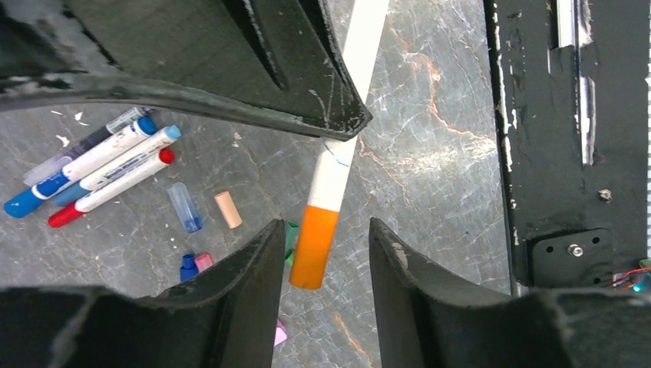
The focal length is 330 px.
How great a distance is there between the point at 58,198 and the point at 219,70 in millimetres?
276

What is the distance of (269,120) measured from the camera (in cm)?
9.5

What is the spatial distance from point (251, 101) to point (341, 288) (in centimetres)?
24.8

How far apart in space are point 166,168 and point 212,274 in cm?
21.9

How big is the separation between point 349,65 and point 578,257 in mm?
292

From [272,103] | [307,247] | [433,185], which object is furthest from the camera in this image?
[433,185]

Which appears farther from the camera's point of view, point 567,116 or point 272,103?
point 567,116

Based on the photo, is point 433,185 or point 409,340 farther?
point 433,185

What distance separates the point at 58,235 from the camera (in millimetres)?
290

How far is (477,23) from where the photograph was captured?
0.826ft

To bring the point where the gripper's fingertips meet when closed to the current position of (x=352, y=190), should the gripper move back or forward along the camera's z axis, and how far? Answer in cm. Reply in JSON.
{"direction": "forward", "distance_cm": 13.3}

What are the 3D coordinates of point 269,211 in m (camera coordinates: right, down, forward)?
(-0.052, 0.023, 0.286)

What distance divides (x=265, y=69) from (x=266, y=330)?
74 mm

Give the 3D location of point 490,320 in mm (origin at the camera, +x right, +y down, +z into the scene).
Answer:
(19, 16, 39)

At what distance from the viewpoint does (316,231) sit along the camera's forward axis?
0.397ft

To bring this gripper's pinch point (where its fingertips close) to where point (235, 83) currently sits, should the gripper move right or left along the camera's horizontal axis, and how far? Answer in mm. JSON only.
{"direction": "left", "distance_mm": 23}

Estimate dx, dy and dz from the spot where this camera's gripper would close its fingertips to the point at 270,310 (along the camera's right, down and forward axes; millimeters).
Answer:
(-17, 21, -46)

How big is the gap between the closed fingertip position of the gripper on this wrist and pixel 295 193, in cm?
13.7

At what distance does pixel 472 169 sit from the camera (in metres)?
0.279

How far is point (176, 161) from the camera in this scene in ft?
0.901

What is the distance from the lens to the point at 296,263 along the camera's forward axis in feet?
0.401

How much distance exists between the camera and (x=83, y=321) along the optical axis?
0.109ft

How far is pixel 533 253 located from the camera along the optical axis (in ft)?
0.958

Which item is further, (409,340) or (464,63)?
(464,63)

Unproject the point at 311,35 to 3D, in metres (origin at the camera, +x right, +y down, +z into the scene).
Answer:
(-0.006, -0.046, 0.102)

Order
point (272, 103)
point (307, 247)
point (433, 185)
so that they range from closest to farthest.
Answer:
point (272, 103) → point (307, 247) → point (433, 185)

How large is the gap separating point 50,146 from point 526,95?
0.390m
